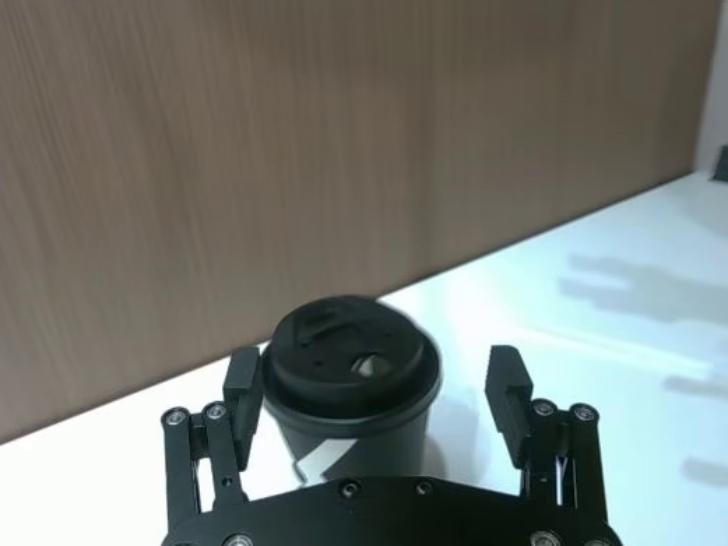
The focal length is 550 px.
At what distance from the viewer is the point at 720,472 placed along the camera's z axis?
356mm

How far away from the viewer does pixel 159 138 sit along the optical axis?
36.6 centimetres

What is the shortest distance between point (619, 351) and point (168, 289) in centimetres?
37.4

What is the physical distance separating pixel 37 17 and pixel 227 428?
278mm

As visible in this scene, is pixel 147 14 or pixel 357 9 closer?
pixel 147 14

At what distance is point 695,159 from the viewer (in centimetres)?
82.6

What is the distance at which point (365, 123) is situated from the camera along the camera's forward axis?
46.0cm

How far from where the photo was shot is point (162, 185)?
0.377 metres

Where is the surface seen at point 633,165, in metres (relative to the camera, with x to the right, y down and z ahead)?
(0.367, -0.147, 0.745)

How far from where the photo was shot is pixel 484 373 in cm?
44.5

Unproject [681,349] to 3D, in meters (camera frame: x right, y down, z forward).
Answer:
(0.274, 0.066, 0.479)

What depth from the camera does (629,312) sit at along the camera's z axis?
53.5cm

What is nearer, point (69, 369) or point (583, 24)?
point (69, 369)

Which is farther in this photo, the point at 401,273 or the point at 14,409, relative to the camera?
the point at 401,273

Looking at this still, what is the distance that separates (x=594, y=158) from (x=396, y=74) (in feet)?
1.122

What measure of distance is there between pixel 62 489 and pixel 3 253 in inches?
5.97

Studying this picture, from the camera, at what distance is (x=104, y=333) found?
1.281 ft
